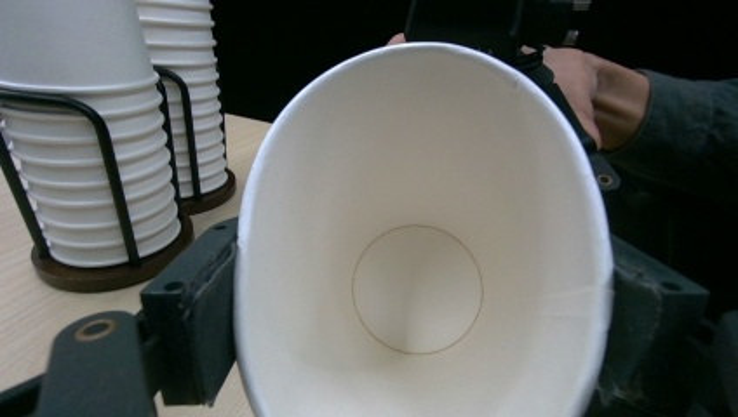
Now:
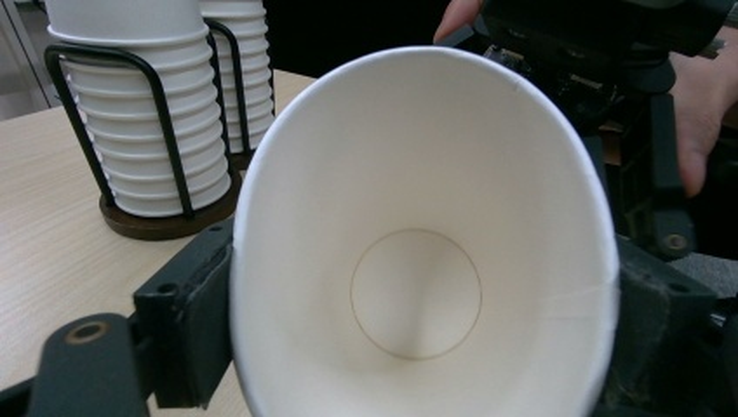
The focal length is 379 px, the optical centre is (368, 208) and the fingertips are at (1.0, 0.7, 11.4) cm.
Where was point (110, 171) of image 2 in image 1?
[46, 220]
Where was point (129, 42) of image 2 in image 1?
[74, 89]
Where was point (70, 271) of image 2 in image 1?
out of view
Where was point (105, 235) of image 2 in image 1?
[37, 290]
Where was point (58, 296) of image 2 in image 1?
out of view
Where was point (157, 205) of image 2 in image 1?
[99, 255]
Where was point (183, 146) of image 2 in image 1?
[130, 192]
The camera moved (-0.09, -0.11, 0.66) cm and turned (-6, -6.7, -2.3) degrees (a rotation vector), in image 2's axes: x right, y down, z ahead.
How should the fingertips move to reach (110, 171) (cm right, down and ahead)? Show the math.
Match in image 1: (46, 220)
Lens distortion: small
With the camera's turn undone = (46, 220) rotated by (6, 6.7, 2.3) degrees = (115, 170)
Parallax in x = 115 - 110 = 5 px, too small to triangulate
Depth by eye ≈ 26.0 cm
Right of the camera ≈ -17.9 cm
Down from the camera ≈ -2.6 cm
Offset = (right, down, depth) - fingertips = (-17.9, -2.6, 26.0) - (1.0, 0.7, 11.4) = (-18.9, -3.3, 14.6) cm
If I closed now, would that point be between the fingertips? no
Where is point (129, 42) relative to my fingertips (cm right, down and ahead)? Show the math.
Match in image 1: (74, 89)
Lens distortion: small
With the camera's turn undone = (74, 89) rotated by (6, 6.7, 2.3) degrees = (135, 45)
Parallax in x = 135 - 129 = 6 px, too small to triangulate
Depth by eye ≈ 21.1 cm
Right of the camera ≈ -13.5 cm
Down from the camera ≈ -9.4 cm
Offset = (right, down, depth) - fingertips = (-13.5, -9.4, 21.1) - (1.0, 0.7, 11.4) = (-14.5, -10.1, 9.7) cm
If I closed now, would that point be between the fingertips? no
